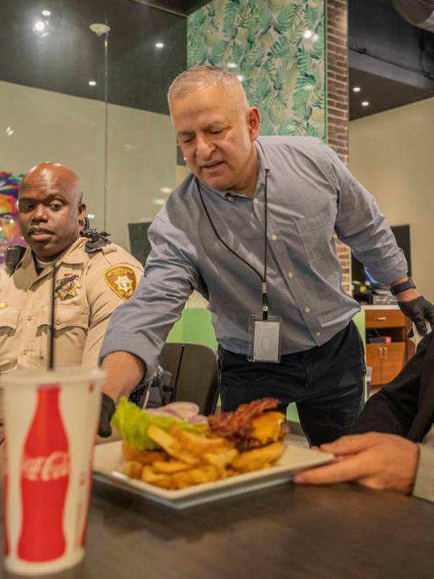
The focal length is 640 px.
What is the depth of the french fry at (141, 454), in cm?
87.8
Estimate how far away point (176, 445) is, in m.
0.837
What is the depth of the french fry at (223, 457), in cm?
84.2
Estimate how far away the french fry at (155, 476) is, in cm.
82.2
